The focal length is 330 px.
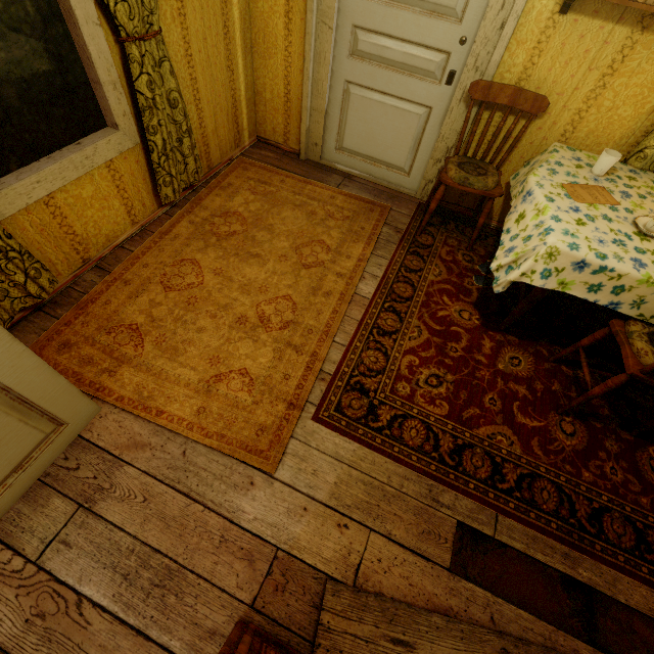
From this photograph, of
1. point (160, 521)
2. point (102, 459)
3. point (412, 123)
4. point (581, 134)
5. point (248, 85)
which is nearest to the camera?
point (160, 521)

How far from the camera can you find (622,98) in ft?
7.36

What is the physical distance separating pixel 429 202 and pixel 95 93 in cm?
267

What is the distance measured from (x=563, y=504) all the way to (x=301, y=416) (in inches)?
60.3

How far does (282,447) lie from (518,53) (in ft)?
10.1

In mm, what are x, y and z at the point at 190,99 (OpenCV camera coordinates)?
(-1075, -1791, 2576)

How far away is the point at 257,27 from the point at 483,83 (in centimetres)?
199

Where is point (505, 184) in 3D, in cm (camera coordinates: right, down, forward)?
(160, -128, 293)

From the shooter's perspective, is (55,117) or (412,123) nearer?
(55,117)

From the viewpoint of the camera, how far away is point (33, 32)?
1637mm

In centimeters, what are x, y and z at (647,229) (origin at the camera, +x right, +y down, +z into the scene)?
(185, -56, 189)

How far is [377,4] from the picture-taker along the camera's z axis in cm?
245

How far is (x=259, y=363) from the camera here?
2076 millimetres

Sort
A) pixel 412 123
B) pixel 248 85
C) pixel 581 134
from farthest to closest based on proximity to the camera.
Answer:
pixel 248 85 → pixel 412 123 → pixel 581 134

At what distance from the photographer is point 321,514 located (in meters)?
1.66

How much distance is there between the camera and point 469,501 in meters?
1.77

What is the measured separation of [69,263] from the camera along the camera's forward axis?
2.21 meters

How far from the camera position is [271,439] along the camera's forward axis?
71.6 inches

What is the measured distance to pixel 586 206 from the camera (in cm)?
197

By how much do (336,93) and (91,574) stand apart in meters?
3.76

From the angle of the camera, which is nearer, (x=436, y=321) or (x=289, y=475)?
(x=289, y=475)

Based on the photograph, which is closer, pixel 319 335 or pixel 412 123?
pixel 319 335

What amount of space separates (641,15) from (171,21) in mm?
2933
